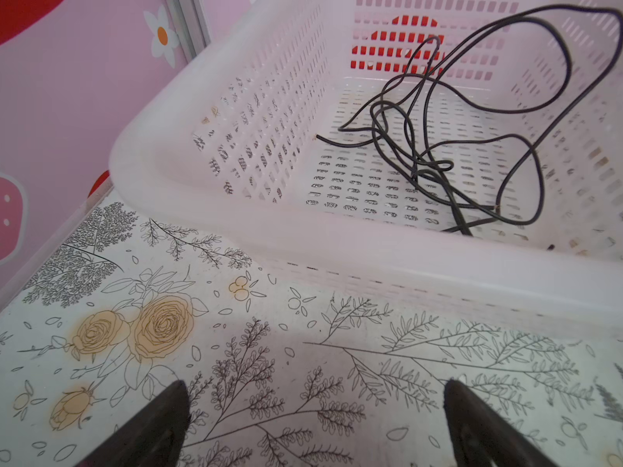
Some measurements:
Before approaching the white perforated plastic basket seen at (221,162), how far must I move horizontally and vertically to be lined up in mm?
50 millimetres to the left, 62 millimetres up
I want to know how far the white perforated plastic basket is from the camera. (Unit: mm)
139 millimetres
